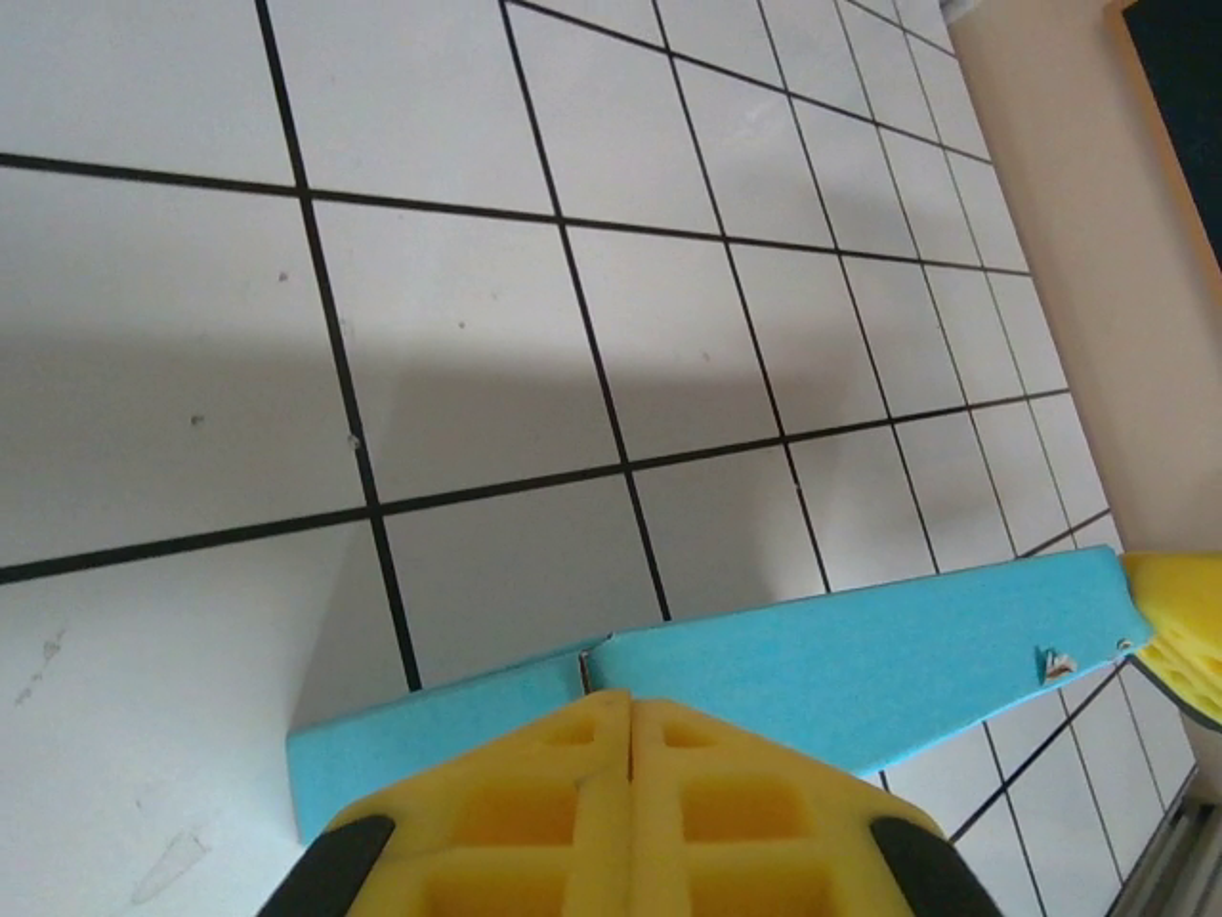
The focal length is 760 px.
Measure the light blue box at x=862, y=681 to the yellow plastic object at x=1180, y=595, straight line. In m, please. 0.135
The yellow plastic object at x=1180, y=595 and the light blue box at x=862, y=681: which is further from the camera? yellow plastic object
